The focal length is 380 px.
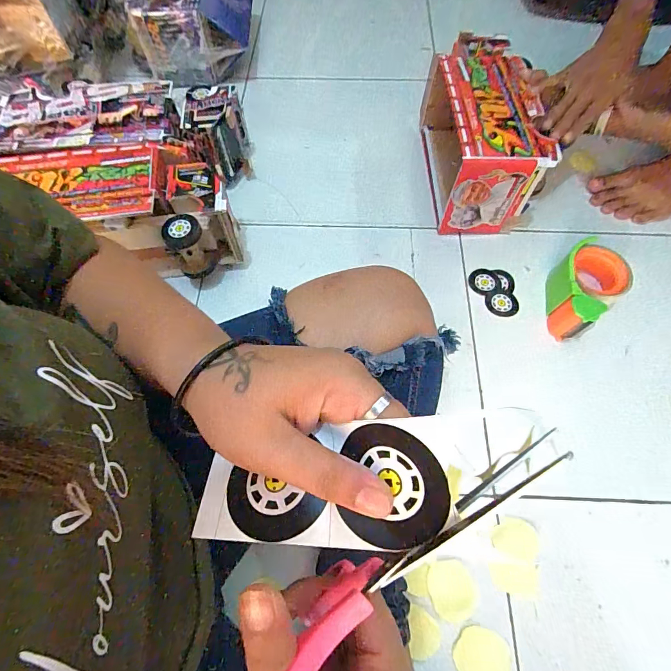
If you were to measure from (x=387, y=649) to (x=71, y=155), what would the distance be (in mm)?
646

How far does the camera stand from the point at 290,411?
0.155m

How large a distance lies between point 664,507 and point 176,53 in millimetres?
1054

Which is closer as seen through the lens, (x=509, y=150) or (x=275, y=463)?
(x=275, y=463)

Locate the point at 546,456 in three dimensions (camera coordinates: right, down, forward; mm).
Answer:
(259, 149, 465)

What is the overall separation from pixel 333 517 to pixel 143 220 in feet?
1.657

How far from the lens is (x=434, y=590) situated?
39.9 centimetres

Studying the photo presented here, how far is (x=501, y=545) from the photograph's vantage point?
42.2cm

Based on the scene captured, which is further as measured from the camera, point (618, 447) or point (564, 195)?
point (564, 195)

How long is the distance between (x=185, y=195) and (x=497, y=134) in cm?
43.4

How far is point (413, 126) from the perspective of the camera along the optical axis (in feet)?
2.440

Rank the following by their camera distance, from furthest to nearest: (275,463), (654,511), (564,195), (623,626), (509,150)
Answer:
(564,195) → (509,150) → (654,511) → (623,626) → (275,463)

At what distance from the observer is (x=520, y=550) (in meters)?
0.418

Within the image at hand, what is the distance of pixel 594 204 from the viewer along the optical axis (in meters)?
0.642

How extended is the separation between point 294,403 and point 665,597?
50.2 cm

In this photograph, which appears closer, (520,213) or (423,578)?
(423,578)

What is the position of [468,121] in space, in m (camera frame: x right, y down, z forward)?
(0.188, -0.303, 0.536)

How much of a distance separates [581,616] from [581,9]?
121.6 centimetres

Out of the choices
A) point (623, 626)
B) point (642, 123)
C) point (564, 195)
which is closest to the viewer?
point (623, 626)

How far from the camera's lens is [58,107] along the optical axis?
1.825 feet

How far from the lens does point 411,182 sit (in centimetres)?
66.3

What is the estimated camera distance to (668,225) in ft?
2.004

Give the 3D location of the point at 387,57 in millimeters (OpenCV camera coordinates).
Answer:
(132, -699, 953)
